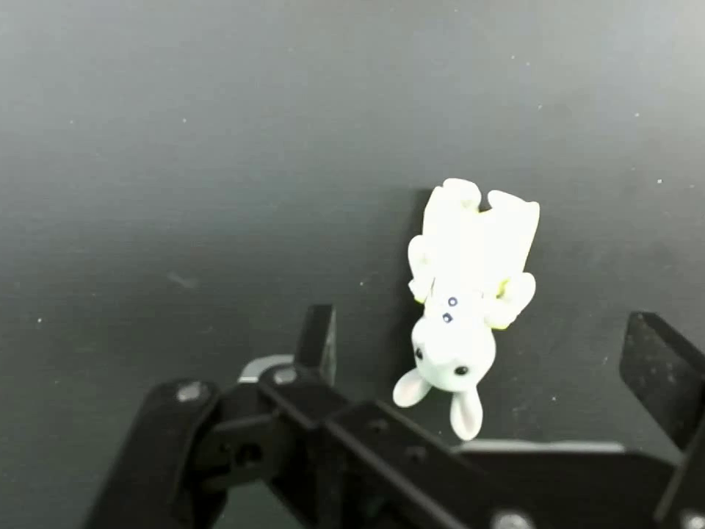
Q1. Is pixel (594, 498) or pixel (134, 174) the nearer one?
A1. pixel (594, 498)

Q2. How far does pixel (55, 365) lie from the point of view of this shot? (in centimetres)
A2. 21

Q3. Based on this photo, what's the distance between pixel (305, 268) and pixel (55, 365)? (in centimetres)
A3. 10

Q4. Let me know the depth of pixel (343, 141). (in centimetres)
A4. 20

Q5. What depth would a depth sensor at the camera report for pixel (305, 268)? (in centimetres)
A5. 21

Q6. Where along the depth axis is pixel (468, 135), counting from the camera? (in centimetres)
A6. 20

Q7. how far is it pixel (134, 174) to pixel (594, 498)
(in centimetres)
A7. 18

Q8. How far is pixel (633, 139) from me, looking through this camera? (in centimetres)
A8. 21

